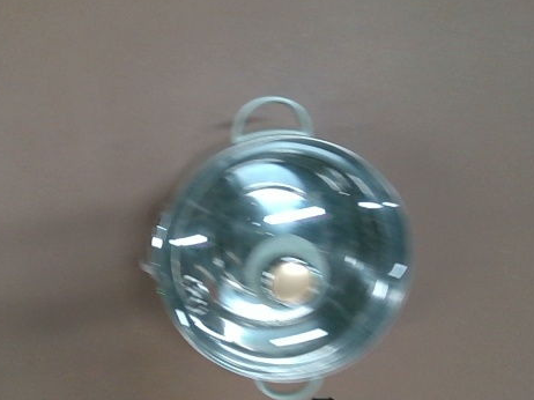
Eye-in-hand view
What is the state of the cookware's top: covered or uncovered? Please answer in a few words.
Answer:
Covered with a lid
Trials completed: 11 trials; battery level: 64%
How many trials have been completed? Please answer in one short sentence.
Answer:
A total of 11 trials have been completed.
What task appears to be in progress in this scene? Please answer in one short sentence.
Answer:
The camera appears to be positioned above a piece of cookware, possibly in preparation for handling it.
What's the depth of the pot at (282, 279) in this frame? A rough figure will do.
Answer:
About 39 centimeters
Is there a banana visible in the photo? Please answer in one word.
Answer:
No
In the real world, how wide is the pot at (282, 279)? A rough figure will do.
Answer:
About 25 centimeters
